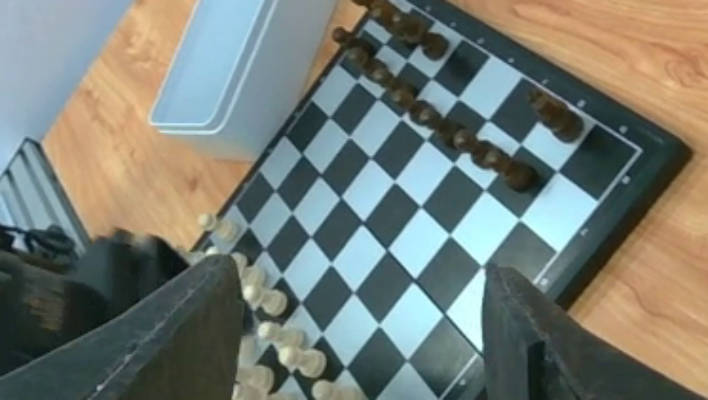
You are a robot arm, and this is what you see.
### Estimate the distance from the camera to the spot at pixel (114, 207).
77.7 cm

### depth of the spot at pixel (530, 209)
42.0 cm

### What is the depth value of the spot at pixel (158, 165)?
75.0 cm

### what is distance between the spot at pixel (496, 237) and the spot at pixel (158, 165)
41.2 cm

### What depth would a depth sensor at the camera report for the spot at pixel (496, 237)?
42.9 cm

